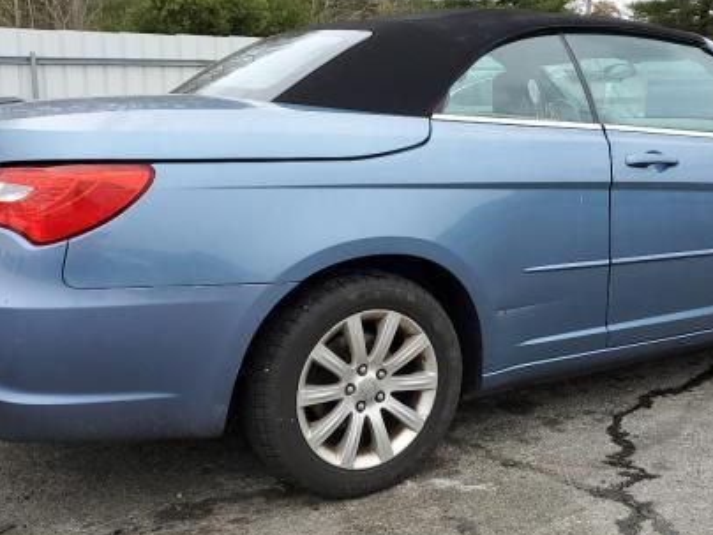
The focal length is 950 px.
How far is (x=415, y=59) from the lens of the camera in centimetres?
314

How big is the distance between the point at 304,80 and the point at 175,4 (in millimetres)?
14421

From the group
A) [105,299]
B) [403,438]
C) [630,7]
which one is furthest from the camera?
[630,7]

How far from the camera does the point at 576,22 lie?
137 inches

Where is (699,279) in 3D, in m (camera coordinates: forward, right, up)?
(3.59, 1.32, -0.05)

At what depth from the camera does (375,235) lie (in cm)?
279

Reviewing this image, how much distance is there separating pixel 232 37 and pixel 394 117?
45.3 feet

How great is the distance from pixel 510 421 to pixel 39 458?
1.70 metres

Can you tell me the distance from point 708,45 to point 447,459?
2.04 metres

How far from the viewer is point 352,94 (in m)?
3.00

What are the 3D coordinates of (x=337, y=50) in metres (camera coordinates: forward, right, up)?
(3.24, -0.06, 0.73)

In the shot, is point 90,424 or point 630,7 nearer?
point 90,424

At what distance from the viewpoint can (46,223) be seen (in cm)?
247

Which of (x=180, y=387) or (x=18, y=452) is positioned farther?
(x=18, y=452)

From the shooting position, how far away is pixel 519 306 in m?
3.15

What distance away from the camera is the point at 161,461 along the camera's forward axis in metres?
3.28

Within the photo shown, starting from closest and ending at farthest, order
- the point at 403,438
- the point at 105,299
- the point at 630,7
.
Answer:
the point at 105,299
the point at 403,438
the point at 630,7

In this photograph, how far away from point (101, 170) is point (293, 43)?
1376mm

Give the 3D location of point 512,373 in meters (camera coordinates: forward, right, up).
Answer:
(3.24, 0.54, -0.36)

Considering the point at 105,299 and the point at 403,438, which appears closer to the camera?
the point at 105,299

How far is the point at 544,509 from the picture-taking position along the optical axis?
9.40 ft

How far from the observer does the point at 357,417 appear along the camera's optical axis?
2.91 m

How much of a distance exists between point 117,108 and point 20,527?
1245 mm
